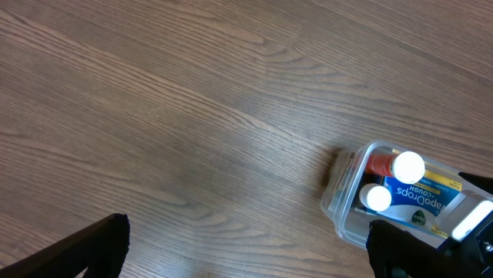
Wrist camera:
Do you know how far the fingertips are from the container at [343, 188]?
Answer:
About 25.5 centimeters
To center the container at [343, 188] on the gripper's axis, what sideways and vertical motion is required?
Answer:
Right: 12.2 centimeters / down: 12.3 centimeters
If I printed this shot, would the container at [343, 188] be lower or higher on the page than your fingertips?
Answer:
Higher
